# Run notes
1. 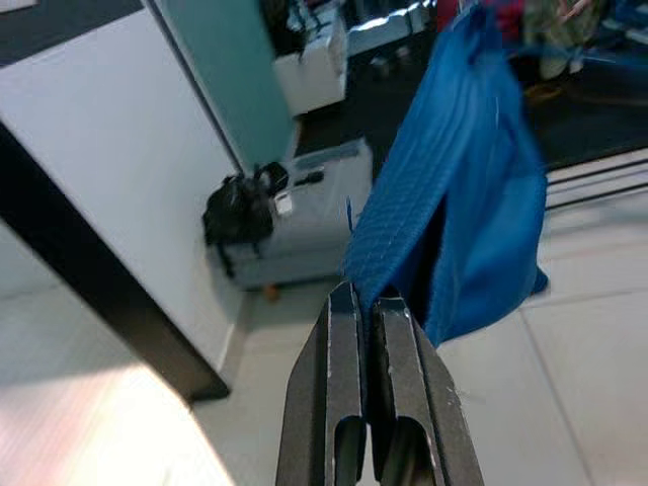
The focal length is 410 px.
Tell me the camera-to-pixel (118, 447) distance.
1.210 m.
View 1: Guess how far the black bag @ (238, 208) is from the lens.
1.186 m.
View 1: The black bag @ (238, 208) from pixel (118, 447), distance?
0.790 m.
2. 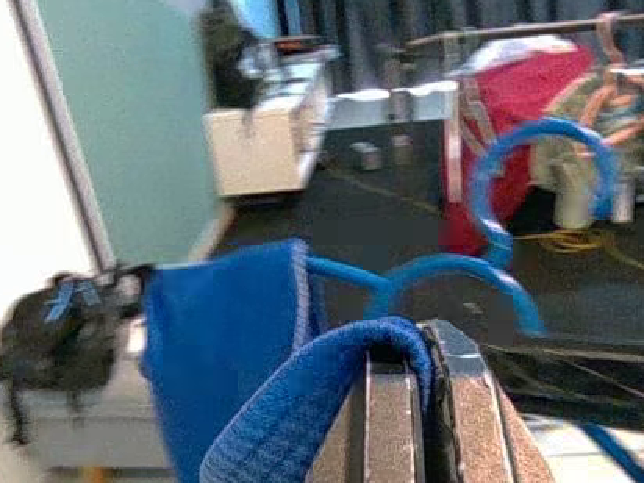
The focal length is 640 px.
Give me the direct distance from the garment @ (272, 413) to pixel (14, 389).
1.152 m.
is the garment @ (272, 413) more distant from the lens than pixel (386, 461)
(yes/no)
Yes.
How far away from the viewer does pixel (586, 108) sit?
1.020 m.
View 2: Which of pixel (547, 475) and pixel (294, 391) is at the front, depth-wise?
Pixel (547, 475).
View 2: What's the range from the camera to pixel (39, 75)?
1.426 m.
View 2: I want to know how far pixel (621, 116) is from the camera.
1.039 m.
